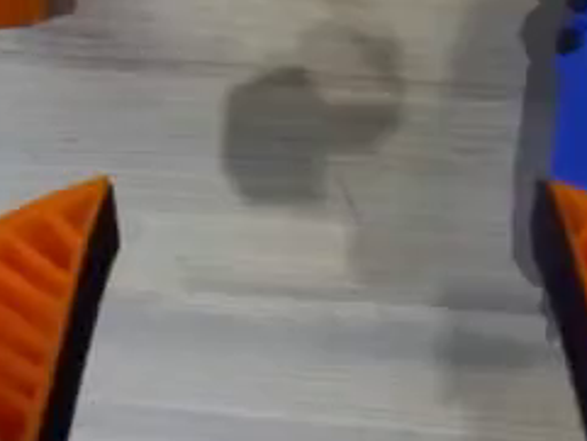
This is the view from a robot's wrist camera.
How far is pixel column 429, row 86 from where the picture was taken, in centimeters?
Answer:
35
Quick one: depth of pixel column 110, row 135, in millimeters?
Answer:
365
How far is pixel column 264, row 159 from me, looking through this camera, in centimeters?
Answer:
36
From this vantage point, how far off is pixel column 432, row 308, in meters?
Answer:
0.37
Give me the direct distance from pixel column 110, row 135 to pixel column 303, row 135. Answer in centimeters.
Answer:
8
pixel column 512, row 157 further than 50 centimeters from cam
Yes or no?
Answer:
no
